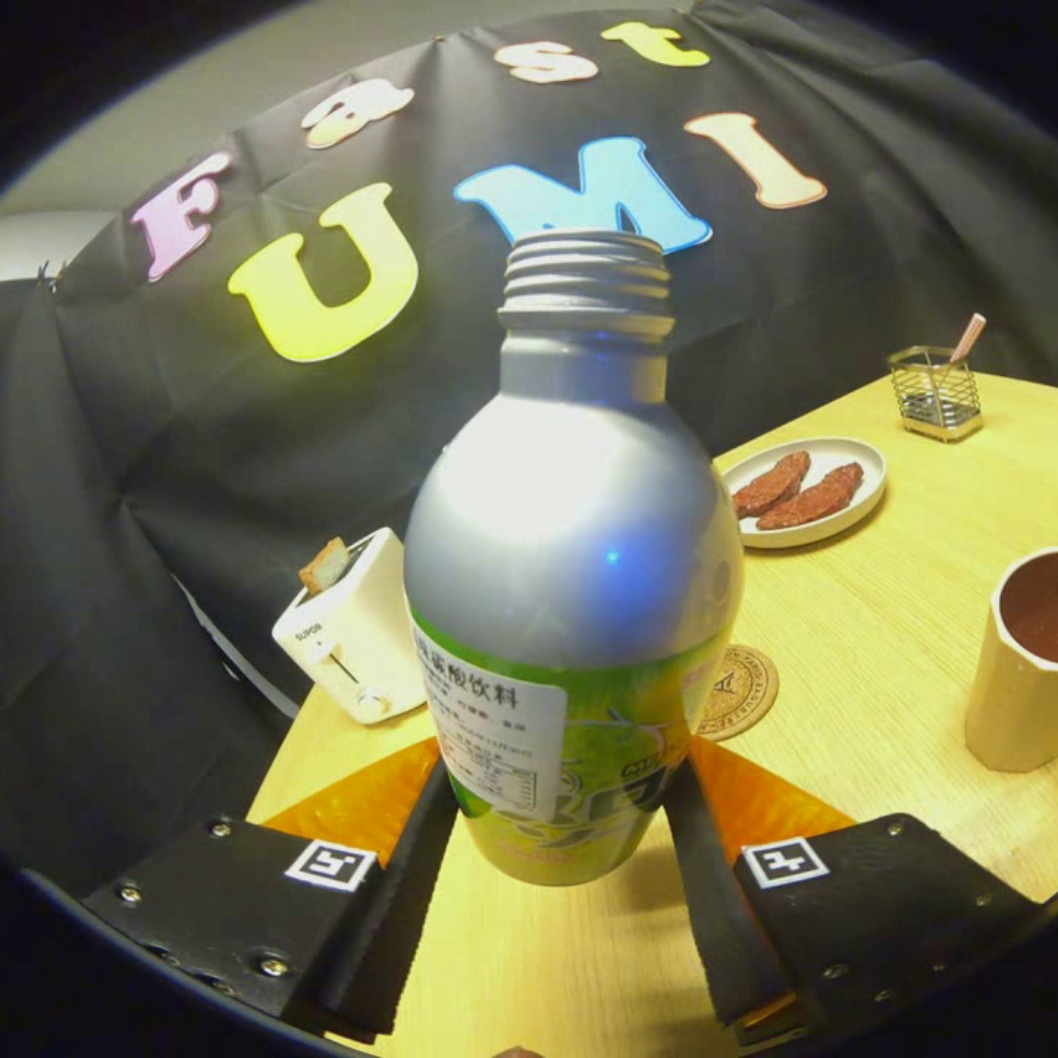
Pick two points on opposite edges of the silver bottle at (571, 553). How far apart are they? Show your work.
True size ≈ 5.8 cm
Edge pixels: (407, 593), (733, 515)
Size in pixels = √((733 - 407)² + (593 - 515)²) = 335 px
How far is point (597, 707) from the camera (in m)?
0.08
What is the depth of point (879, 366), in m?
0.72
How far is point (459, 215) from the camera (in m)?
0.58
